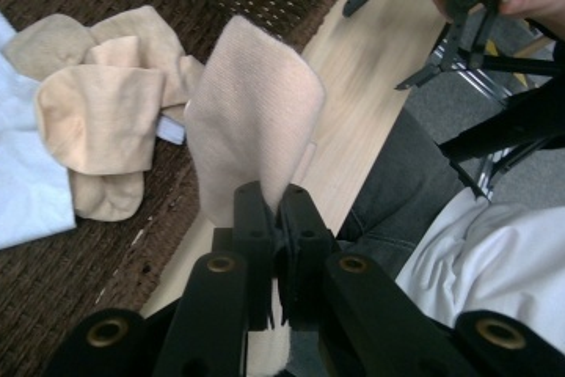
> Would it be wrong to say the part of the white cloth near <488, 263> is in the right half of the picture?
No
> Measuring x from the photo's centre, increasing to the right, is the beige sock near <47, 49>'s horizontal error negative or positive?
Negative
> Would the beige sock near <47, 49> be in the half of this photo touching the neighbouring image if the neighbour went on the left?
Yes
